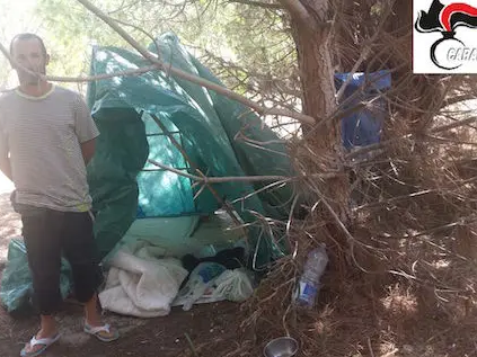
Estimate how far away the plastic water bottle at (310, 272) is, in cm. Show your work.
Endpoints: (321, 244), (302, 307)
Real size ~ 32.4 cm
Size in pixels = sqrt((321 - 302)**2 + (307 - 244)**2) = 66 px
Focal length ~ 520 px
Depth = focal length * real size / size in pixels = 520 * 32.4 / 66 = 255.3 cm
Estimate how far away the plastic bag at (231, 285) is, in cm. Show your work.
Endpoints: (215, 285), (253, 285)
Real size ~ 23.7 cm
Size in pixels = 253 - 215 = 38 px
Depth = focal length * real size / size in pixels = 520 * 23.7 / 38 = 324.3 cm
